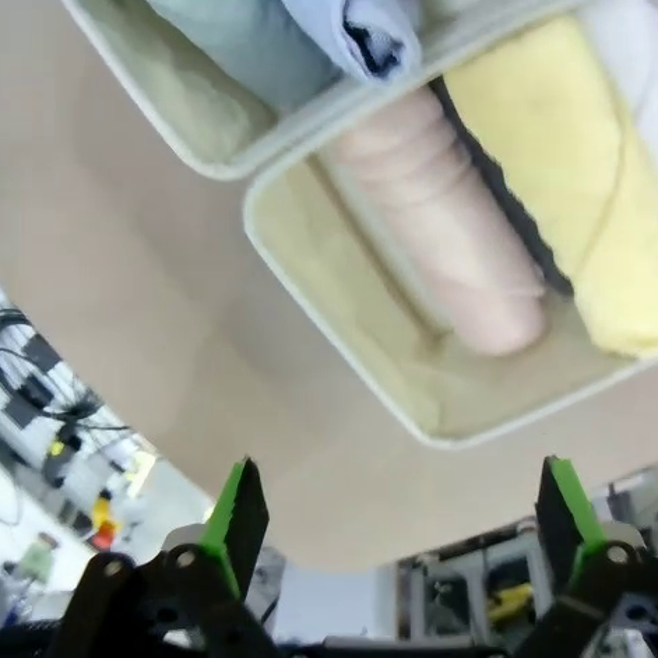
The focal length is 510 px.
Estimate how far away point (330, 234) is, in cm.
33.9
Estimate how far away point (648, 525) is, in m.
2.115
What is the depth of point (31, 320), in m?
0.465
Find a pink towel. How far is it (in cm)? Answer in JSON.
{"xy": [407, 158], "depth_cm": 29.7}
